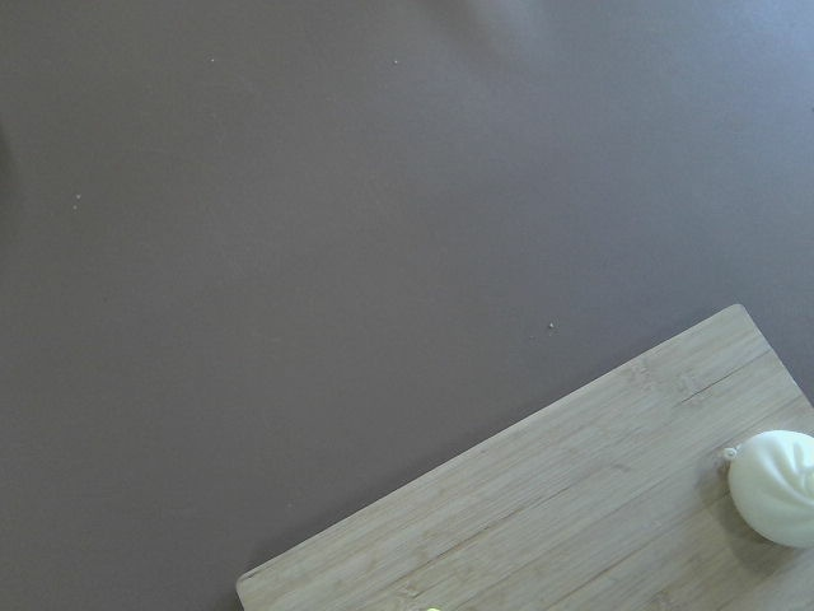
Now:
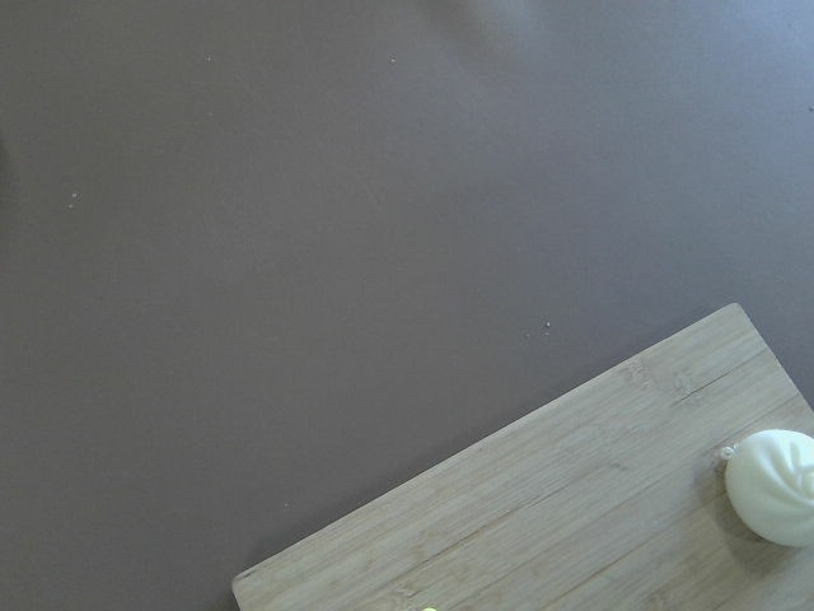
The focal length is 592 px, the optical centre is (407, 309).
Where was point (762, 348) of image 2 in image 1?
[765, 349]
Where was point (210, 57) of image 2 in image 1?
[213, 59]
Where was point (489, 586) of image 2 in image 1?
[492, 586]
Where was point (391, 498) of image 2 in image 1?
[394, 499]
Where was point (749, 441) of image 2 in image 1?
[752, 441]
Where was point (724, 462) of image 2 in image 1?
[727, 463]
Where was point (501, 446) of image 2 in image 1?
[504, 446]
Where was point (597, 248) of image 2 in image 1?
[600, 249]
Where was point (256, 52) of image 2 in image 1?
[259, 53]
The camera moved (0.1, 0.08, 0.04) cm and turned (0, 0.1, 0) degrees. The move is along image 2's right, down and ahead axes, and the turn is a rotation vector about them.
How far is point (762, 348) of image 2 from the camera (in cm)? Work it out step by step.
Match in image 1: (765, 349)
Lens distortion: small
Corrected for the turn = (765, 349) rotated by (0, -0.1, 0) degrees = (764, 349)
Parallax in x = 764 − 762 = 2 px, too small to triangulate
Depth by eye ≈ 35.9 cm
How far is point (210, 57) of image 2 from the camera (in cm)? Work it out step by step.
Match in image 1: (213, 59)
Lens distortion: small
Corrected for the turn = (213, 59) rotated by (0, -0.1, 0) degrees = (212, 59)
Parallax in x = 212 − 210 = 2 px, too small to triangulate
Depth by eye ≈ 40.0 cm
